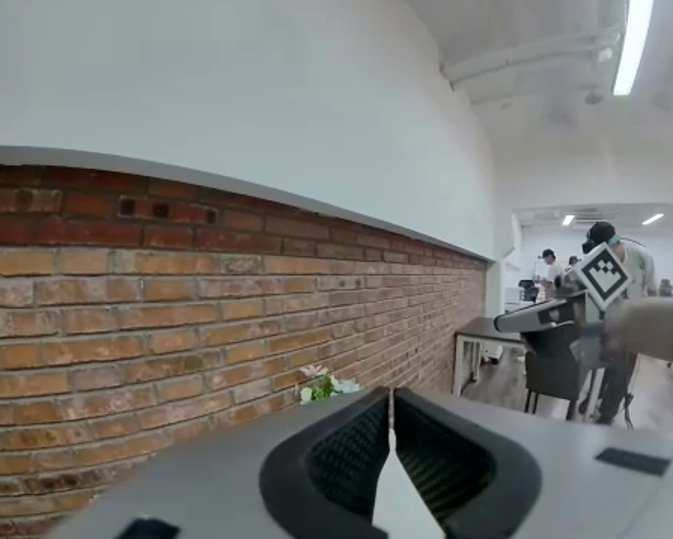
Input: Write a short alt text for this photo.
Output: Wide-angle gripper view of a grey surface next to a brick wall, with people in the background.
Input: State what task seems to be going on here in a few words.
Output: Gripping a thin white object
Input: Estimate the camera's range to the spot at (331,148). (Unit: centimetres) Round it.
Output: 62 centimetres.
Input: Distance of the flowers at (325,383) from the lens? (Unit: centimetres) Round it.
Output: 65 centimetres.
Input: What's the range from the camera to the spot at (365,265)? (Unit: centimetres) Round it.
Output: 94 centimetres.
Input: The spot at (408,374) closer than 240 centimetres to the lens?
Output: Yes.
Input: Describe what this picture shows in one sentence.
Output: A black gripper holds a thin white object above a grey surface beside a brick wall with some white flowers, while people stand in the room to the right, one near a robot arm-like device with a black and white square marker.
